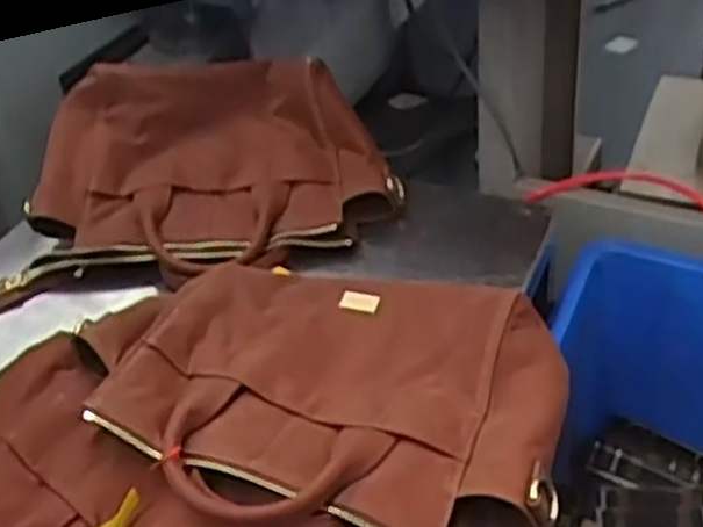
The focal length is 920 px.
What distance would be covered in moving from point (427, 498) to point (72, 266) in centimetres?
38.5

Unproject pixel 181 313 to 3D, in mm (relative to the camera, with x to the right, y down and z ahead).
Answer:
(-116, 35, 626)

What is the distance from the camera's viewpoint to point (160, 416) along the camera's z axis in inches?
22.03

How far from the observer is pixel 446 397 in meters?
0.591

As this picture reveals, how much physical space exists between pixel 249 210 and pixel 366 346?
0.637ft

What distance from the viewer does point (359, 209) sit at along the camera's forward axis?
0.785m

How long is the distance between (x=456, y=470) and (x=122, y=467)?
0.197 meters

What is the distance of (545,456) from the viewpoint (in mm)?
547

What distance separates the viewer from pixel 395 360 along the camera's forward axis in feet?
2.041

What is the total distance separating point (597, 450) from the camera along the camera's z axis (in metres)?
1.043

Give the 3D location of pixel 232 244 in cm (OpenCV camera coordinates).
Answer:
(-9.7, -1.6, 74.6)

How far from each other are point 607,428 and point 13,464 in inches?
26.56

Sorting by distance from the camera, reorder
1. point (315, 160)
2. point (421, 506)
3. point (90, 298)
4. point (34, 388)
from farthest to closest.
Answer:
point (315, 160), point (90, 298), point (34, 388), point (421, 506)

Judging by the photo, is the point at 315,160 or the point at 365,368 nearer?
the point at 365,368

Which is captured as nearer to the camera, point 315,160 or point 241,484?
point 241,484

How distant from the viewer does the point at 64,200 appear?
76.2 cm

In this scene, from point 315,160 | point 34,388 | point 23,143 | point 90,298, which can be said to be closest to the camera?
point 34,388

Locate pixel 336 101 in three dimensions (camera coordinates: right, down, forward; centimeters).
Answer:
(-1.3, -14.3, 80.9)

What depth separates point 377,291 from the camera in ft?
2.170

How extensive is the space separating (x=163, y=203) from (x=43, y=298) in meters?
0.123

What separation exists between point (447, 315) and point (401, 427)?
3.72 inches

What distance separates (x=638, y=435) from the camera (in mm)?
1005
